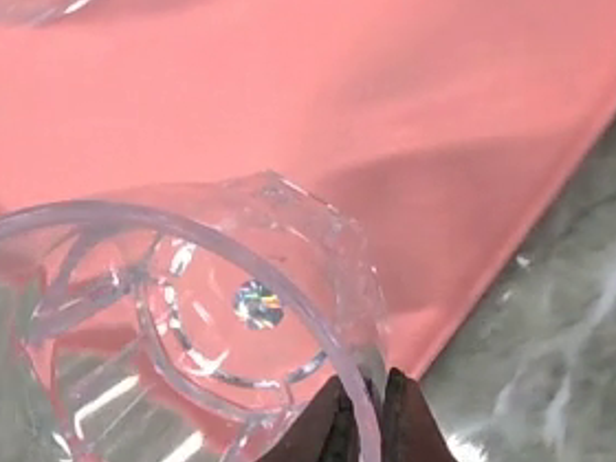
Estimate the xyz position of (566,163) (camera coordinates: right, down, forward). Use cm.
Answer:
(6.7, -1.7, 22.0)

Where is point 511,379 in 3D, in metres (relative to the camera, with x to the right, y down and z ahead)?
(0.059, 0.043, 0.243)

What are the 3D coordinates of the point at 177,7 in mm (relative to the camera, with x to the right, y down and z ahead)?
(-38, -66, 268)

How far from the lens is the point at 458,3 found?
233mm

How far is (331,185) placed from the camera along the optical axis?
0.254 m

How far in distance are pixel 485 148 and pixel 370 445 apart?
128mm

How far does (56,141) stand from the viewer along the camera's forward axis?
0.955 feet

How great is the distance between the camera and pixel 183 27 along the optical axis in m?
0.267

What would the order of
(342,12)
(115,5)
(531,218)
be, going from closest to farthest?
(531,218) → (342,12) → (115,5)

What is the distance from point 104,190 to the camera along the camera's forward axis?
28.6 centimetres

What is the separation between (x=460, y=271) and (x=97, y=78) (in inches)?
5.11

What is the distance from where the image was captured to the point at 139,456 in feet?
0.953

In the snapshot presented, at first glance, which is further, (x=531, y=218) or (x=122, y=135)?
(x=122, y=135)

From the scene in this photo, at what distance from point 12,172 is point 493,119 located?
0.162m

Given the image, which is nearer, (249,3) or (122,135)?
(249,3)

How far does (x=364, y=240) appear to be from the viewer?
251mm

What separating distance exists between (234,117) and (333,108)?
32 millimetres

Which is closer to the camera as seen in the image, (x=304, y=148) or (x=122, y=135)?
(x=304, y=148)

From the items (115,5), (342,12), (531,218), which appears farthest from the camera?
(115,5)

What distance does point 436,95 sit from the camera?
0.238m

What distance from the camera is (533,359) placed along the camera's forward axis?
239 mm

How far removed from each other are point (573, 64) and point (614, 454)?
108 mm

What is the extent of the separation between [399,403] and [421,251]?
12.3 centimetres
